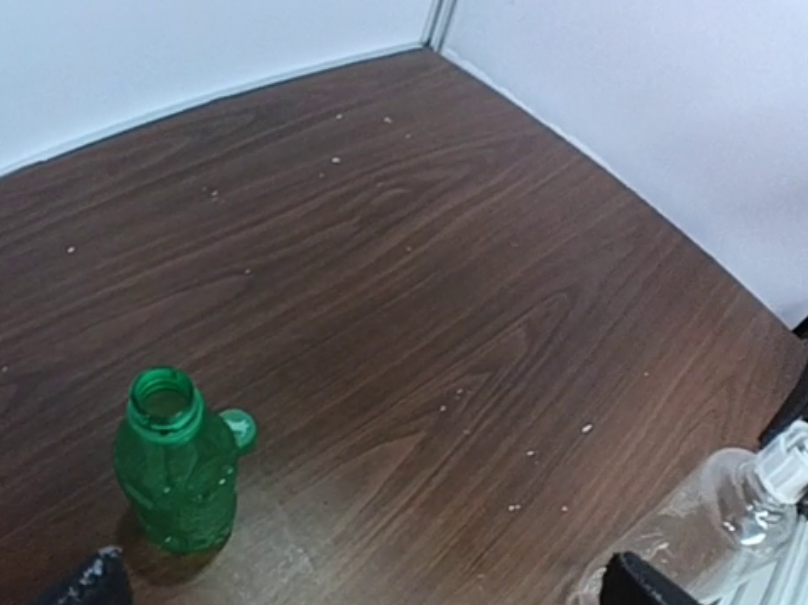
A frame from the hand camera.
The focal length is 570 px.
Should a gripper that must stay clear of the white cap at (x=790, y=462) avoid moving left from the bottle at (x=178, y=448), as seen by the camera?
Answer: no
Which vertical line of a 3x3 composition grid lies farther from the white cap at (x=790, y=462): left or right?
Answer: left
Cutting the print down the middle and keeping only the right piece, would you still have most of the bottle at (x=178, y=448)?
Answer: no
